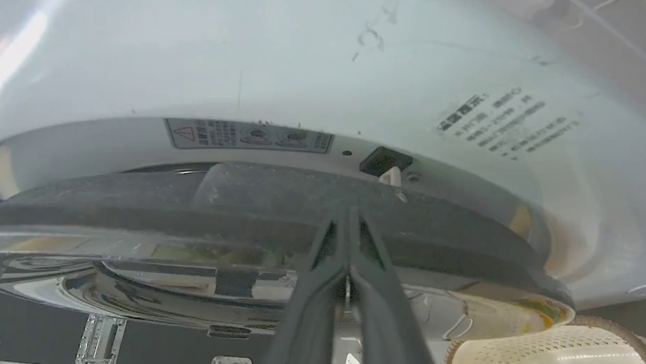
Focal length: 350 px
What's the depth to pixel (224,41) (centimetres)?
10 centimetres
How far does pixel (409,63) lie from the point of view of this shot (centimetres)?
10 centimetres
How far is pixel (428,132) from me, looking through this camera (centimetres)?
13 centimetres
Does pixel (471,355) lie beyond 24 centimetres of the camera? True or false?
true
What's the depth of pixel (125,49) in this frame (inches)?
4 inches
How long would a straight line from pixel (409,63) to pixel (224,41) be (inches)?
2 inches
